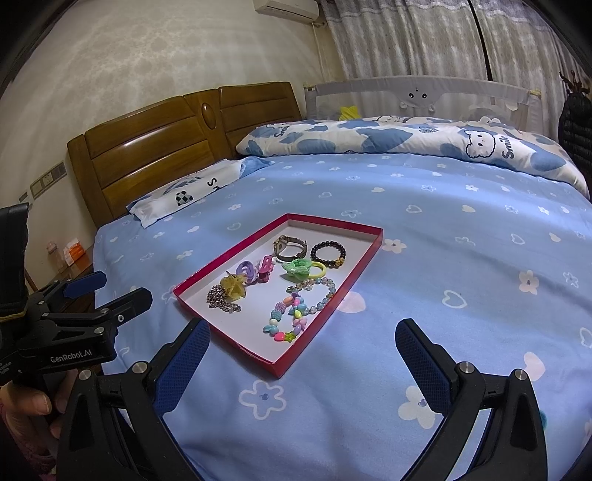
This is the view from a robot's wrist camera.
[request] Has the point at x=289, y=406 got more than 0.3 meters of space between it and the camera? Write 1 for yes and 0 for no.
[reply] 0
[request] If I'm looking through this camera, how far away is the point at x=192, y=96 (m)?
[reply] 1.050 meters
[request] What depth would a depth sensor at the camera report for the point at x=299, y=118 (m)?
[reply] 1.722 meters
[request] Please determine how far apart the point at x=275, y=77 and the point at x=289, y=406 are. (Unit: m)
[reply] 2.125 meters
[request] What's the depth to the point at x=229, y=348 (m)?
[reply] 0.238 meters
